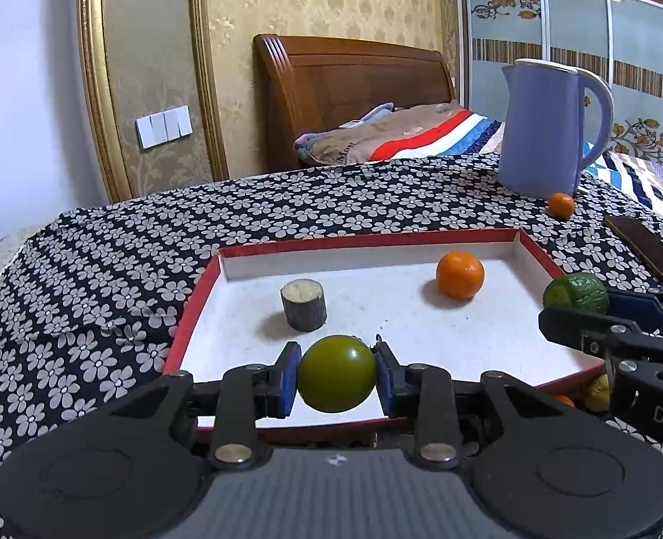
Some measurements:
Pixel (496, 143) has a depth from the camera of 1621 millimetres.
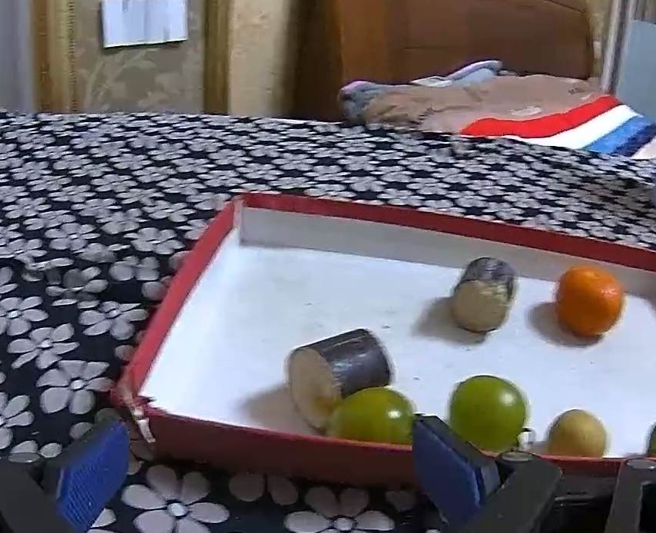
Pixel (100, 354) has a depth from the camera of 264 millimetres.
